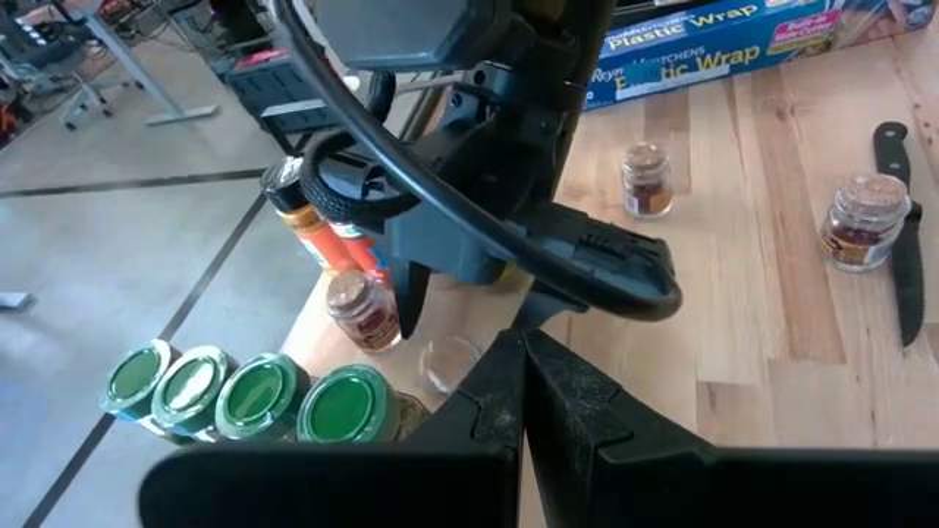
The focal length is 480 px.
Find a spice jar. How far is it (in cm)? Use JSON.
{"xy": [861, 225], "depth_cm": 30.2}
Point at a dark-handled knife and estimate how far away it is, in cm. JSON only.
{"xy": [891, 156], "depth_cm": 36.7}
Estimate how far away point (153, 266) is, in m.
2.123
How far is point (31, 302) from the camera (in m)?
2.249
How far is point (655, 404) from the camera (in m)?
0.314
